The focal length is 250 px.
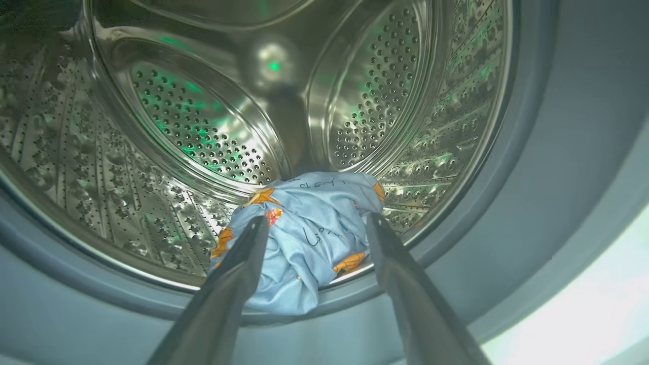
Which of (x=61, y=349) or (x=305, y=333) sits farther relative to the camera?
(x=305, y=333)

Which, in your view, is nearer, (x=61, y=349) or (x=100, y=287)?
(x=61, y=349)

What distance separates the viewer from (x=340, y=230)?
0.679ft

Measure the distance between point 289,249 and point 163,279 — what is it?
0.108m

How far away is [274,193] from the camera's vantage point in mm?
206

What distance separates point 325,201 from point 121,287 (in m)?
0.166

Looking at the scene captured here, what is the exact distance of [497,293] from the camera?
116 mm

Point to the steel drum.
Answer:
(203,127)

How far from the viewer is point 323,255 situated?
0.201 m

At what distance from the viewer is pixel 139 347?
15.2 cm

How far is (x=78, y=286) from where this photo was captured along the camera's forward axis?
0.152 m

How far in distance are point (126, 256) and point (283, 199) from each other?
133mm

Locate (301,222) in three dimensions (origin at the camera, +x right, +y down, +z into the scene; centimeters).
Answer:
(-1.8, 3.6, 19.9)

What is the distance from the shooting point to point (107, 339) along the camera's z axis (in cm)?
14.5

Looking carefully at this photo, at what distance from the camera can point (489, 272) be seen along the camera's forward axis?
0.123m

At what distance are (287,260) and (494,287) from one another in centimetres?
13.2

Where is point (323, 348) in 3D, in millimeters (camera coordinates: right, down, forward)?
(-1, 120, 172)
